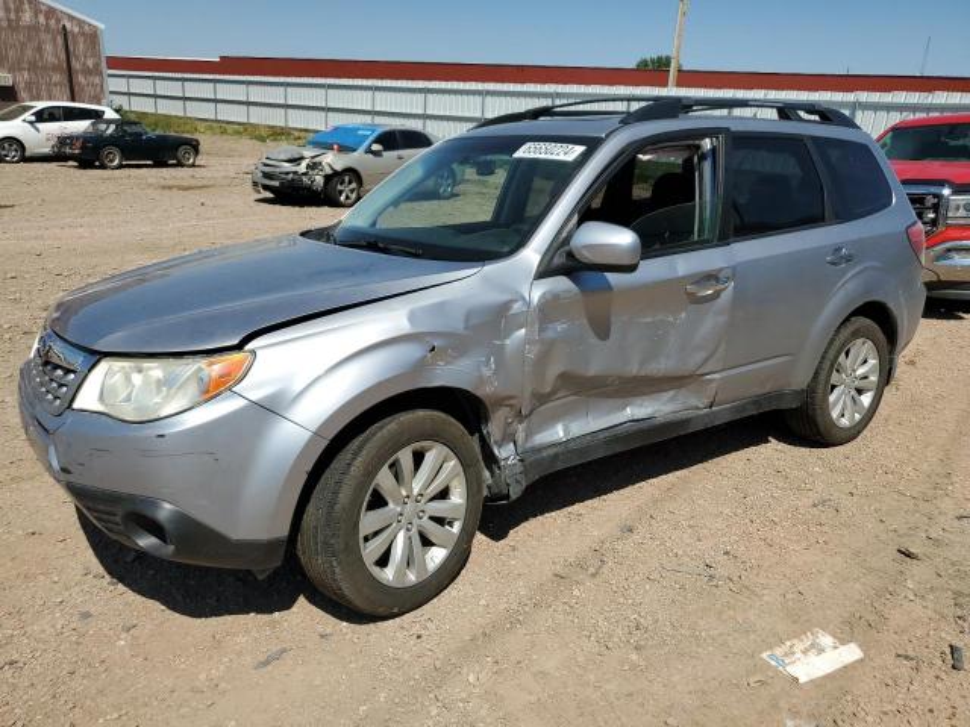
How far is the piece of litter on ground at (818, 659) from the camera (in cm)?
302.0
